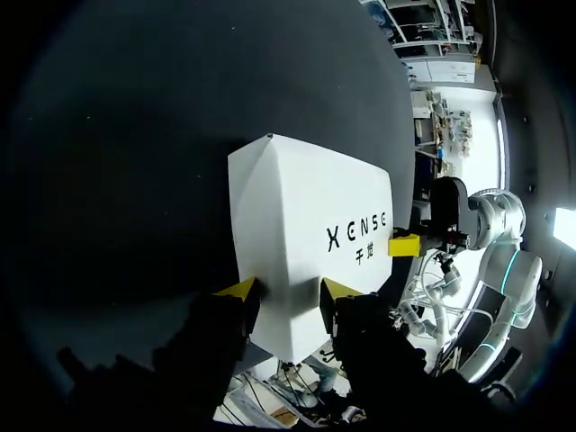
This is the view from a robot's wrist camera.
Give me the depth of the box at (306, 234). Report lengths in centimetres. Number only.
10.0
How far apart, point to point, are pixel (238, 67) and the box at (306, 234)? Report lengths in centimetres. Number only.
12.4
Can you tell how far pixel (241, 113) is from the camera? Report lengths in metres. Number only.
0.115
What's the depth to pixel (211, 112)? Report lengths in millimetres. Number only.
101
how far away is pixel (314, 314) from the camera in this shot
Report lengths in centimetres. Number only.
10.7
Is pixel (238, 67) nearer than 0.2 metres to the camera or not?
yes
